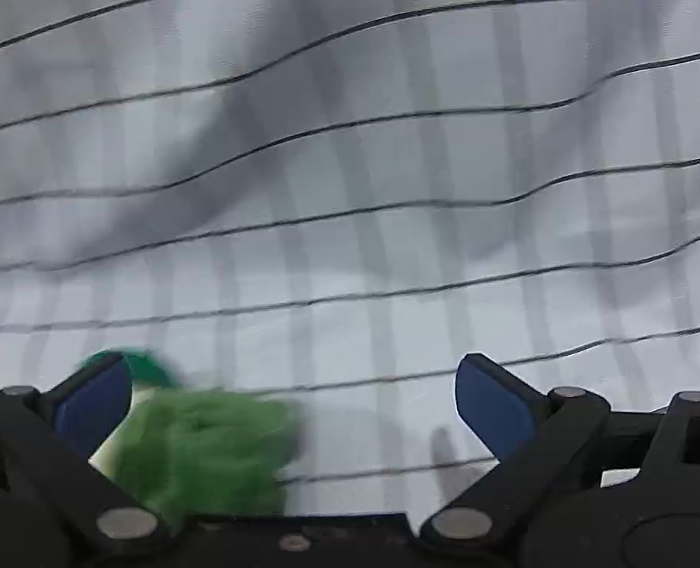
From the camera's point of view, is the checked cloth at (x=284, y=63) more than 0.1 meters away? Format: JSON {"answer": true}
Work out how far the point at (x=361, y=308) is from the checked cloth at (x=284, y=63). I need it in m. Format: JSON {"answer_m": 0.110}
The point at (x=201, y=5) nearer to the lens than the point at (x=361, y=308)? Format: JSON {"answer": true}
